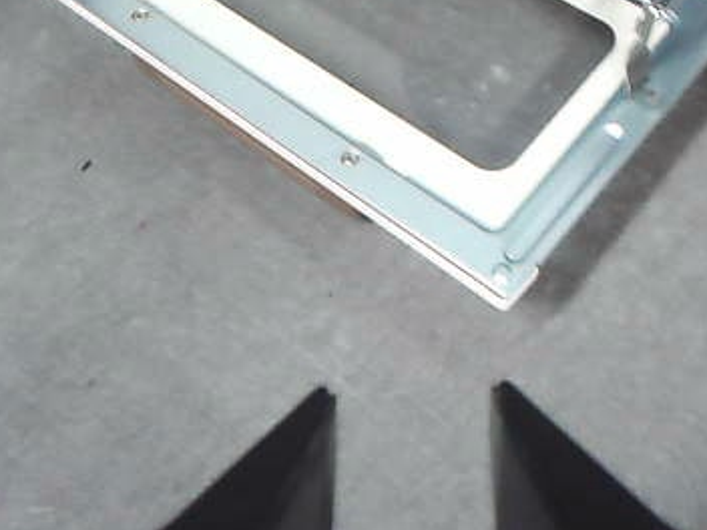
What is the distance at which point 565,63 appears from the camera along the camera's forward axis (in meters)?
0.403

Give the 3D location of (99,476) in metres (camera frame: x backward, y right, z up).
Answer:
(-0.351, -0.094, -0.078)

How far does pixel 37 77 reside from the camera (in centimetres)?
43.4

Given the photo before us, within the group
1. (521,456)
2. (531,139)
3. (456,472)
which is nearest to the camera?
(521,456)

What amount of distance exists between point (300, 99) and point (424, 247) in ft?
0.280

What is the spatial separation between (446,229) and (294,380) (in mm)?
85

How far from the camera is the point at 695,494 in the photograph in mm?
320

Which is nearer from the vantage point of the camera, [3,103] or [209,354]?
[209,354]

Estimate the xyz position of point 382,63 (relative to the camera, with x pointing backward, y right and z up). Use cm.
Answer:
(-41.5, 1.3, 9.4)

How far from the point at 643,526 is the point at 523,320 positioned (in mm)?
274

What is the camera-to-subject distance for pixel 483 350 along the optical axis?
0.352 metres

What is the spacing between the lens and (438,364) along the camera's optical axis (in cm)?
35.2

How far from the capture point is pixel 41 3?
1.495 feet

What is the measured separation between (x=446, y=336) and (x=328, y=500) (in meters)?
0.245

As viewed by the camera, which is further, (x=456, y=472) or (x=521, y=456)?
(x=456, y=472)

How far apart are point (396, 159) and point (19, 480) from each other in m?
0.185

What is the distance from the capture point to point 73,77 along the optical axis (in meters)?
0.432

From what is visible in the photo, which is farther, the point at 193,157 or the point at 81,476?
the point at 193,157

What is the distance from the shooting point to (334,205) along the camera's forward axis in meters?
0.387

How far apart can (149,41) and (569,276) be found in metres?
0.200

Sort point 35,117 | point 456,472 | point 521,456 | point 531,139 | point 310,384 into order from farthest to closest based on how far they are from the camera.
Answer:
point 35,117
point 531,139
point 310,384
point 456,472
point 521,456

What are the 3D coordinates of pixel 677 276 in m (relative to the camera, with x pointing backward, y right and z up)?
(-0.354, 0.129, -0.005)

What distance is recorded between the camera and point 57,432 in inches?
14.17
